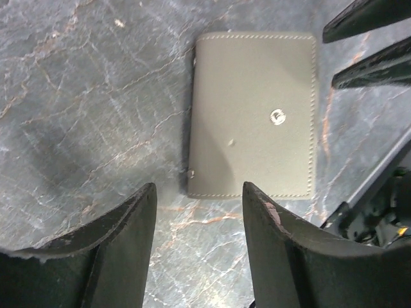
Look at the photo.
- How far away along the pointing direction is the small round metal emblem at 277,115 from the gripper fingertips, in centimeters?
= 4.8
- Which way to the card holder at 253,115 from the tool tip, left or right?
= right
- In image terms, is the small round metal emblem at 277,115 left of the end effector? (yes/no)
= no
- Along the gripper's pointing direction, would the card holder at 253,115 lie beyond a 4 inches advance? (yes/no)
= no
